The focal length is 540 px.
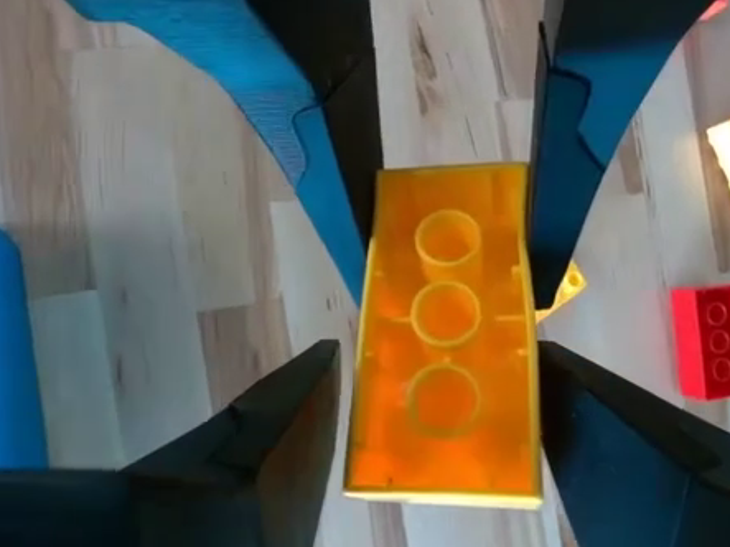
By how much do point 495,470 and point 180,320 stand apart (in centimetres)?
22.1

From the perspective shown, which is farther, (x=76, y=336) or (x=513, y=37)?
(x=513, y=37)

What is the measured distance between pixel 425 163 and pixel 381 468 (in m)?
0.23

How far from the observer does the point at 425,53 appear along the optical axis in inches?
11.76

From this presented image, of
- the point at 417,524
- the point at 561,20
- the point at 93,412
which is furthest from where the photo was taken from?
the point at 417,524

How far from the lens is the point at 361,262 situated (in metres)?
0.11

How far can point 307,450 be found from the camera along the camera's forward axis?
0.08 meters

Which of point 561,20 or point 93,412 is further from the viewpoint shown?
point 93,412

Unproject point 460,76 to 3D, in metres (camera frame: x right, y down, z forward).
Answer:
(0.055, -0.112, 0.301)

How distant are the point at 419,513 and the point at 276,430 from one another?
0.25m

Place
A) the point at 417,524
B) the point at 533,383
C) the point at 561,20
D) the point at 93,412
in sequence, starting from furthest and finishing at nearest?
the point at 417,524 → the point at 93,412 → the point at 533,383 → the point at 561,20

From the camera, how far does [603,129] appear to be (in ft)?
0.27

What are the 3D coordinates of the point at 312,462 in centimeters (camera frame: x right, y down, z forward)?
(-0.8, 3.0, 8.4)

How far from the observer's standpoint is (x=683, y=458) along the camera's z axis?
0.06 meters

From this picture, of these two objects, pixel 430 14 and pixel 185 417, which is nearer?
pixel 185 417

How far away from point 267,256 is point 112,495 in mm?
250

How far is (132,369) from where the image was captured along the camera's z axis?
271 mm

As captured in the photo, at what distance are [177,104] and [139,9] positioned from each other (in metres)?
0.22

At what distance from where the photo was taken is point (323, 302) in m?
0.29

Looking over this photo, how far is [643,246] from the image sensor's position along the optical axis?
1.027ft

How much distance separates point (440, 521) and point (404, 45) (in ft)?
0.87

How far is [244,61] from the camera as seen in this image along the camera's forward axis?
83 mm

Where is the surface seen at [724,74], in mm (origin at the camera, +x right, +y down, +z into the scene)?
(229, -127, 325)
